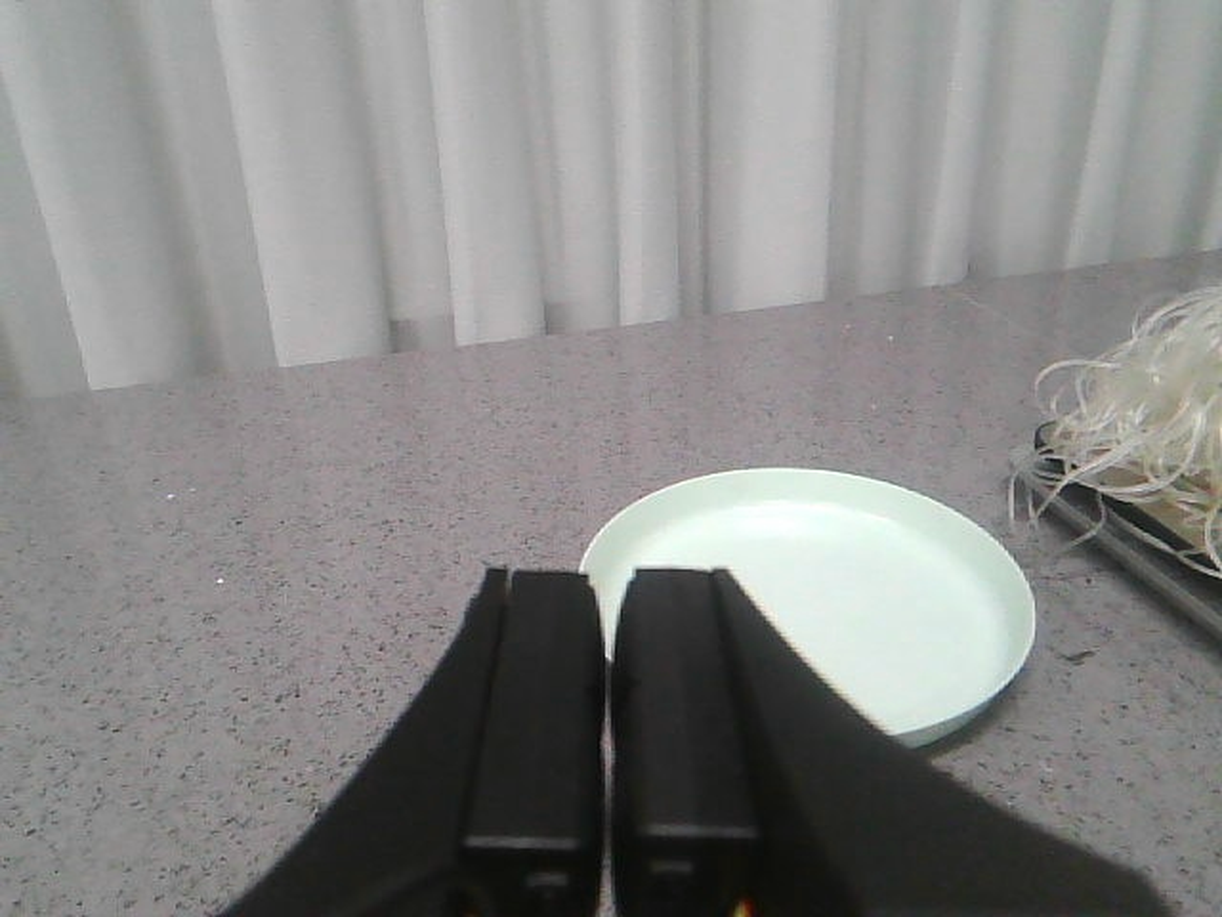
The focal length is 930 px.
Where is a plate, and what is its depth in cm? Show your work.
Location: (888, 591)
Opposite edges: (611, 520), (1026, 655)
Size in the image = sqrt((1026 - 611)**2 + (655 - 520)**2) = 436 px
True size ~ 18.3 cm
Distance = focal length * true size / size in the image = 930 * 18.3 / 436 = 39.0 cm
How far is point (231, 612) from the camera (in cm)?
42.8
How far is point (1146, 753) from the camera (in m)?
0.324
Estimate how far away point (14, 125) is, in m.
0.615
